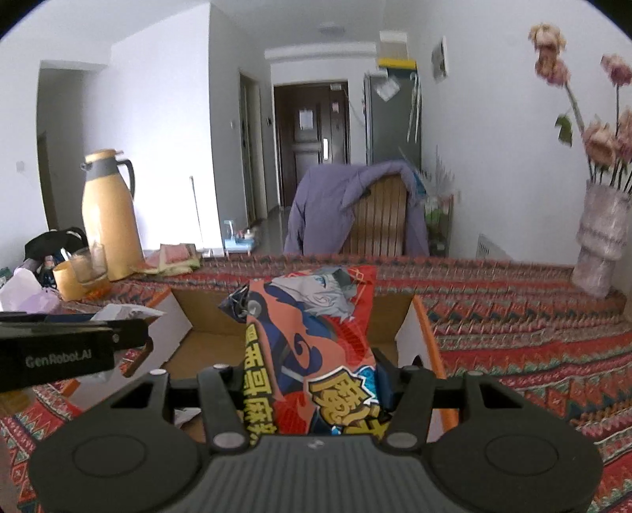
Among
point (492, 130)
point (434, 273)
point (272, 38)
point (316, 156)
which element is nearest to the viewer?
point (434, 273)

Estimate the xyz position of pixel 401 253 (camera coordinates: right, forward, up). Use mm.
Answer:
(338, 1142, 127)

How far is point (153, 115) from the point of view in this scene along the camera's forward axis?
223.2 centimetres

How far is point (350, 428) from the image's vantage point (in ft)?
0.311

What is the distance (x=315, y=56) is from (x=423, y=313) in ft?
15.333

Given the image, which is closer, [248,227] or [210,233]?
[210,233]

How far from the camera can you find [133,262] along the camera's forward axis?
597 mm

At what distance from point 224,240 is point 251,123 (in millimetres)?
1895

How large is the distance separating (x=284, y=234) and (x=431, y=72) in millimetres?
2378

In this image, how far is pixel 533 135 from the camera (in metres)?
0.745

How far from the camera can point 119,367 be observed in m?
0.257

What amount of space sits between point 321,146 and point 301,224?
3.641m

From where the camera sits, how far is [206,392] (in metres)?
0.076

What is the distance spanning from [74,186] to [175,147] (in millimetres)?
1688

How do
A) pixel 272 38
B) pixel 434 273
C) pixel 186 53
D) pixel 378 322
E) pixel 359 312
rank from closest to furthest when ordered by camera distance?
pixel 359 312 < pixel 378 322 < pixel 434 273 < pixel 186 53 < pixel 272 38

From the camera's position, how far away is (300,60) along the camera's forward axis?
11.742 feet

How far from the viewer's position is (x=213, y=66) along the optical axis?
2.120m

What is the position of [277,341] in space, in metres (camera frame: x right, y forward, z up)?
(-0.015, 0.110, -0.022)

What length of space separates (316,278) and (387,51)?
386.0 centimetres

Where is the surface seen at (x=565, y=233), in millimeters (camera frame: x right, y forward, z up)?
(768, 654, 161)

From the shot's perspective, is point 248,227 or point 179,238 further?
point 248,227

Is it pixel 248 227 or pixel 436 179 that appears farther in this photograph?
pixel 248 227

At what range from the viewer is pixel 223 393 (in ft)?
0.250
